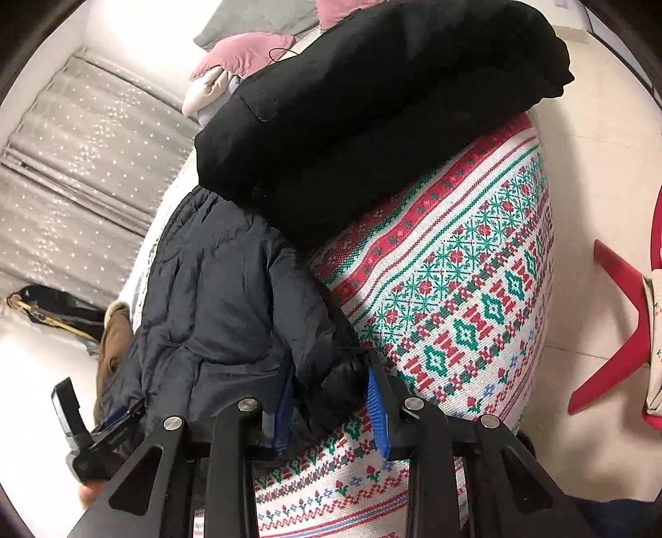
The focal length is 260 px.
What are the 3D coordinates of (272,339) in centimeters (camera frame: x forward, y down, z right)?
(14.3, 2.6, -3.5)

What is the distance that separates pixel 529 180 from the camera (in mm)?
103

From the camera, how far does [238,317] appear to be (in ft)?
0.486

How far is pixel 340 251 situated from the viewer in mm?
167

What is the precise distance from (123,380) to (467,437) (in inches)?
21.61

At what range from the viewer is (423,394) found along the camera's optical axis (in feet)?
0.366

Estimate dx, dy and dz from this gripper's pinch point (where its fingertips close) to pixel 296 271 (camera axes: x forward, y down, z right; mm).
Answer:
(10, -48, -22)

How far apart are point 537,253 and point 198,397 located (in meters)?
0.240

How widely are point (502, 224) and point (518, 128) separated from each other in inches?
2.96

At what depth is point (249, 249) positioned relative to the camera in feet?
0.497

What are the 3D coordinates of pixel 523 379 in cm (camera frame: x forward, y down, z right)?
(9.9, 4.4, 9.5)

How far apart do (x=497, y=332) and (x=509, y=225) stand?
0.056 metres

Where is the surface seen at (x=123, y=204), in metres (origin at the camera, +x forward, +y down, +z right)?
(1.786, -0.871, -2.081)

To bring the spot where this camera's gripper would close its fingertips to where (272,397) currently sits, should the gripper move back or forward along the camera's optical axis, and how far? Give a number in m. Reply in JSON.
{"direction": "back", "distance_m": 0.041}

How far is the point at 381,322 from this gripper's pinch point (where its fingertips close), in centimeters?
3.2

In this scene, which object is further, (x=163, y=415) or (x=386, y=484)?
(x=163, y=415)

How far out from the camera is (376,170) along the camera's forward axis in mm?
140

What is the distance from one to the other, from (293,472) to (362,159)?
197mm

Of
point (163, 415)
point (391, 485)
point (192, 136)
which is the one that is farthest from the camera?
point (192, 136)

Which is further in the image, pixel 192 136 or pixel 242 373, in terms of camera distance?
pixel 192 136

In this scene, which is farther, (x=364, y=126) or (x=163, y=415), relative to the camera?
(x=163, y=415)

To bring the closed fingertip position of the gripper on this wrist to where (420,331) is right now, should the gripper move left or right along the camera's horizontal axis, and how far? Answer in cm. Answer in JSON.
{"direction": "right", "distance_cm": 4.2}

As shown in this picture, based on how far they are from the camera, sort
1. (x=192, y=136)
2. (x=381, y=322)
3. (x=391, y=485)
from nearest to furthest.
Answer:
(x=391, y=485)
(x=381, y=322)
(x=192, y=136)

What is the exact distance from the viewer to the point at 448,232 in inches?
4.91

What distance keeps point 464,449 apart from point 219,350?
150mm

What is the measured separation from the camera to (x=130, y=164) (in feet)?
5.726

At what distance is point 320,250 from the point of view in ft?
0.582
